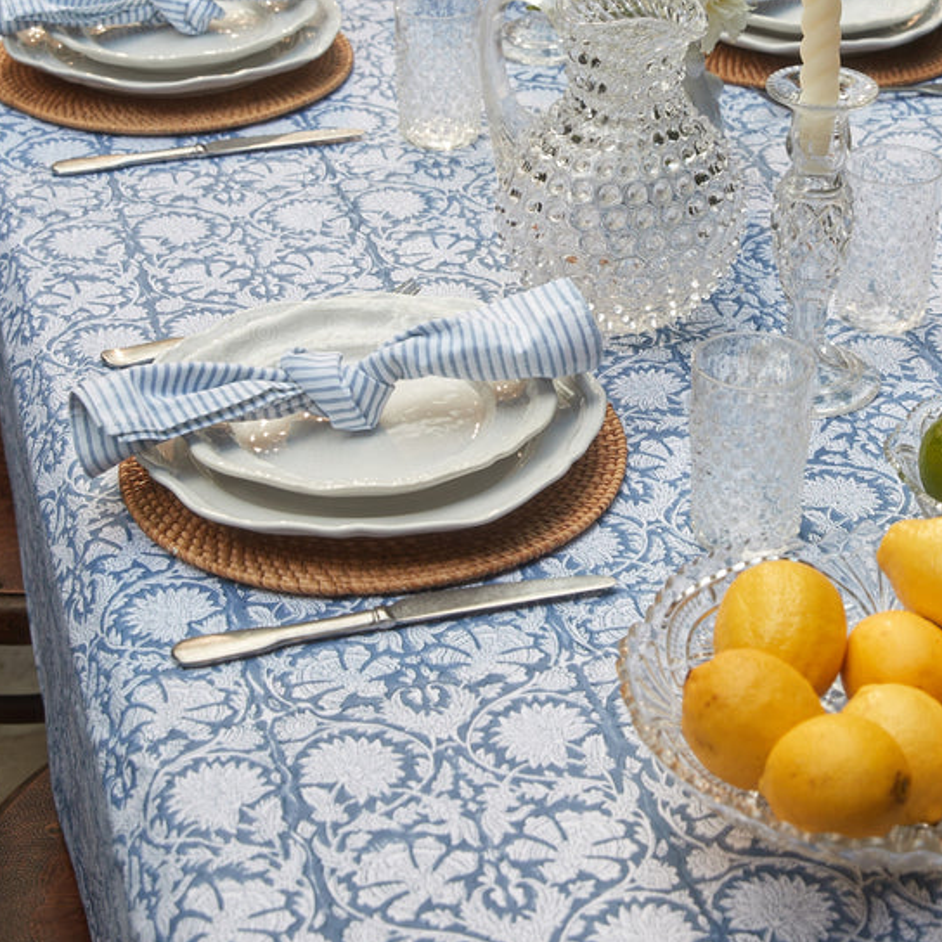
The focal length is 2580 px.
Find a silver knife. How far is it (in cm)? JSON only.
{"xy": [388, 615], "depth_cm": 133.0}
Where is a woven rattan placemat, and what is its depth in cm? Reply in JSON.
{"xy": [383, 553], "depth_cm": 137.7}
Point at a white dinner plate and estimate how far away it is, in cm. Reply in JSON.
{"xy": [392, 509], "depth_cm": 138.5}
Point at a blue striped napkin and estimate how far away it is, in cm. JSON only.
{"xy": [336, 380], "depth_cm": 139.3}
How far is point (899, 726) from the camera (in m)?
1.149
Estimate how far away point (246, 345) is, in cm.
149.8
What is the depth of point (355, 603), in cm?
134.7
